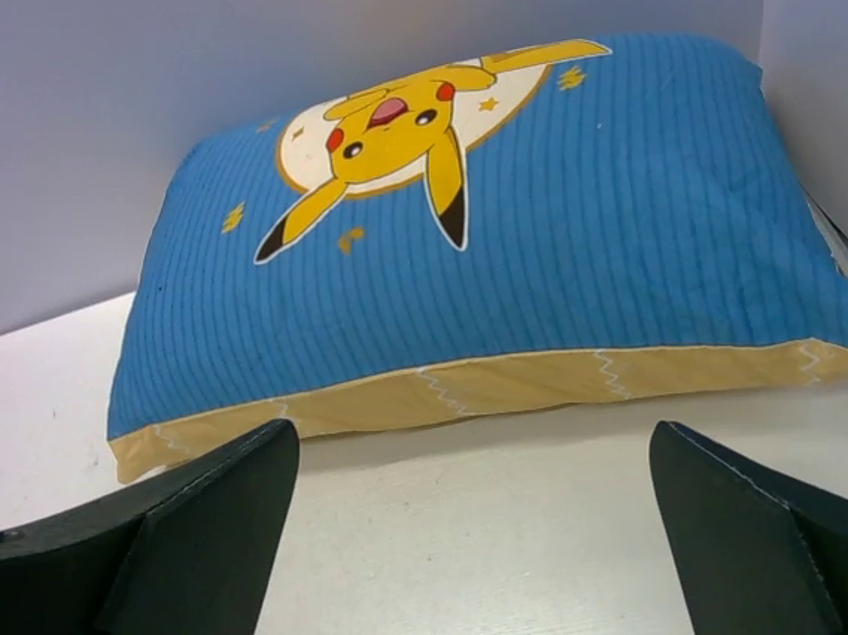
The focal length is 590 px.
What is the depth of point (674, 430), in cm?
12.9
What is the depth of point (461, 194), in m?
0.400
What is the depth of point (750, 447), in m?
0.460
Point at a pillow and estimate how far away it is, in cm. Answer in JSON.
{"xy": [568, 221], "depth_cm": 37.7}
